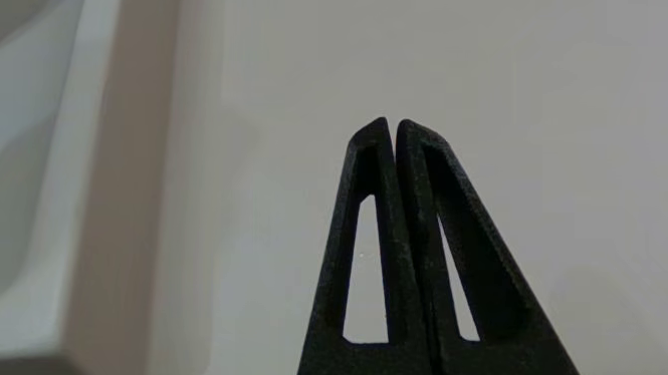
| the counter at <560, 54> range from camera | 29.6 cm. |
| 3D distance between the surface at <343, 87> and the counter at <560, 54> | 10.2 cm. |
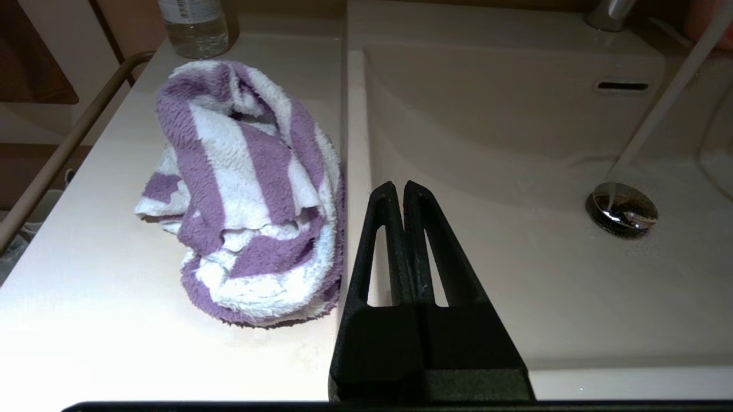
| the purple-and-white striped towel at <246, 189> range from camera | 22.2 cm. |
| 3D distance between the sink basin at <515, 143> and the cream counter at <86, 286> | 40.2 cm. |
